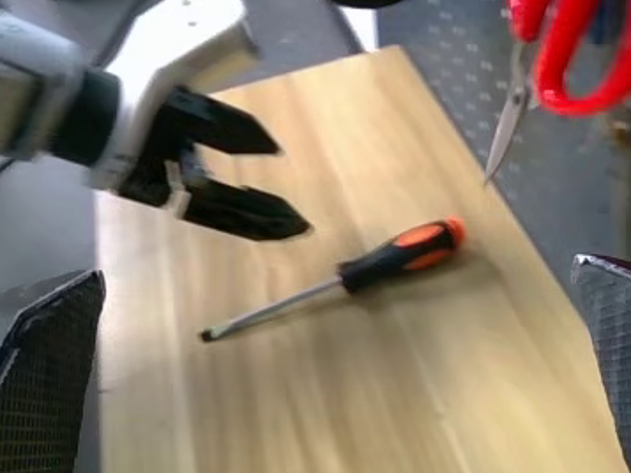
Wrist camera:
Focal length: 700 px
Camera distance of pixel (x=446, y=274)? Measure in millimeters. 450 millimetres
What's the distance between pixel (x=304, y=306) and pixel (x=80, y=389)? Measure in millimeters. 360 millimetres
Which is nearer to the camera, would you say: pixel (x=80, y=389) or pixel (x=304, y=306)? pixel (x=80, y=389)
Between pixel (x=596, y=260) and pixel (x=488, y=251), which is nearer the lens? pixel (x=596, y=260)
How far back from the lens is pixel (x=114, y=360)? Measure in millimeters. 433 millimetres
